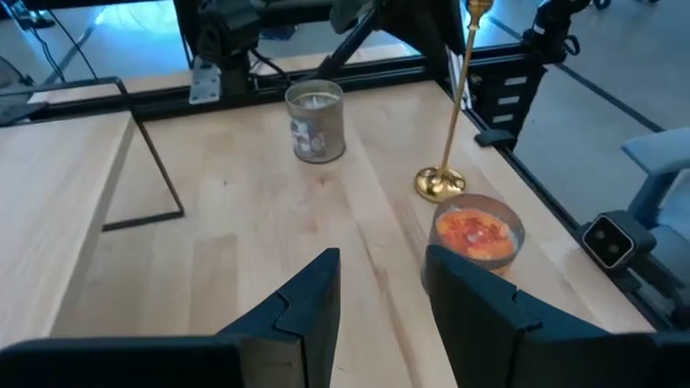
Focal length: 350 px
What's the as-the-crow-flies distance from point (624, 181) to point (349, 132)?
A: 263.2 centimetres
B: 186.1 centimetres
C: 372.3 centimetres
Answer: B
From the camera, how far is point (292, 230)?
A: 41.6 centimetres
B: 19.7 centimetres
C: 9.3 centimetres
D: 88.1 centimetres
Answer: A
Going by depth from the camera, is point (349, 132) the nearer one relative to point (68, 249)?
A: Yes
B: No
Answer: B
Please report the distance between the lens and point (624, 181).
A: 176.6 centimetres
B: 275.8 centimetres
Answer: A
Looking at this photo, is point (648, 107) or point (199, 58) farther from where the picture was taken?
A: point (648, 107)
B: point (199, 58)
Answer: A
